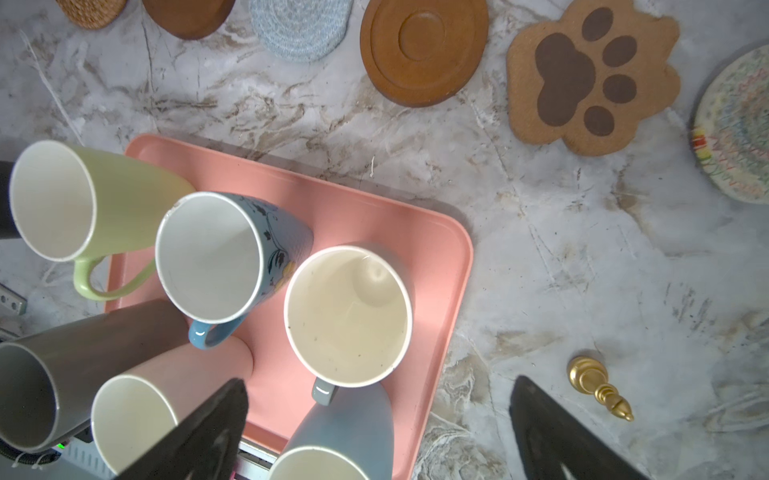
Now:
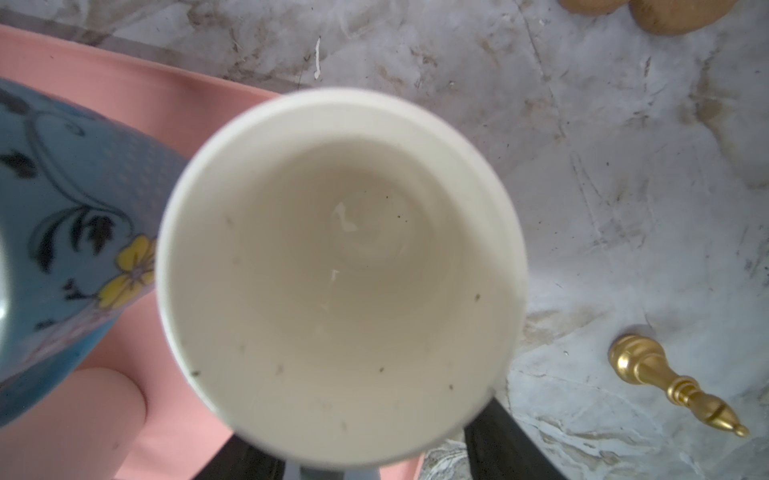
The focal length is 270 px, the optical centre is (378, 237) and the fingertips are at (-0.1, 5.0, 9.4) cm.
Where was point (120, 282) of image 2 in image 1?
[281, 281]
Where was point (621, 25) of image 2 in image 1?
[558, 149]
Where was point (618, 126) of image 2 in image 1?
[561, 209]
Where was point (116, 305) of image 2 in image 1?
[277, 291]
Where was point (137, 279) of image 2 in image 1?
[285, 281]
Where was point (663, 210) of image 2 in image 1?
[600, 267]
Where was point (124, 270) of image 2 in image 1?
[283, 276]
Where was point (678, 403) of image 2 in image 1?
[603, 402]
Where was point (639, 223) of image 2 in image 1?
[583, 274]
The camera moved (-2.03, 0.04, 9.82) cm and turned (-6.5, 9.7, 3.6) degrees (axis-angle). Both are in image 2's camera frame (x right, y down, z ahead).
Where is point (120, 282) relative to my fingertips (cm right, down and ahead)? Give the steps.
Match in image 1: (281, 281)
Lens distortion: small
Without the rotation = (281, 281) rotated by (6.5, -9.7, -3.6) degrees = (230, 260)
Shift in x = 230 - 120 = 110 px
Pixels from centre = 230 - 378 = -148 px
Depth = (focal length * move right - pixels from centre * move ahead) / shift = (270 * (-2.03) - (-148) * 9.82) / 110 = (-548.1 - (-1453.36)) / 110 = 905.26 / 110 = 8.2 cm
Right of the camera = (x - centre x) * depth / focal length = (120 - 378) * 8.2 / 270 = -7.8 cm
Down from the camera = (y - centre y) * depth / focal length = (282 - 237) * 8.2 / 270 = 1.4 cm
From the fingertips = (right, down, depth) - fingertips = (-7.8, 1.4, 8.2) - (-0.1, 5.0, 9.4) = (-7.7, -3.6, -1.2) cm
If I closed now, would that point be between the fingertips? no
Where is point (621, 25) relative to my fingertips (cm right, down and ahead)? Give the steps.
Match in image 1: (558, 149)
Lens distortion: small
Without the rotation = (558, 149) rotated by (6.5, -9.7, -3.6) degrees = (498, 114)
Shift in x = 498 - 621 = -123 px
Pixels from centre = 498 - 378 = 120 px
Depth = (focal length * move right - pixels from centre * move ahead) / shift = (270 * (-2.03) - 120 * 9.82) / (-123) = (-548.1 - 1178.4) / (-123) = -1726.5 / (-123) = 14.0 cm
Right of the camera: about 12.6 cm
Down from the camera: about -10.3 cm
From the fingertips = (right, down, depth) - fingertips = (12.6, -10.3, 14.0) - (-0.1, 5.0, 9.4) = (12.7, -15.3, 4.6) cm
If I closed now, would that point be between the fingertips? no
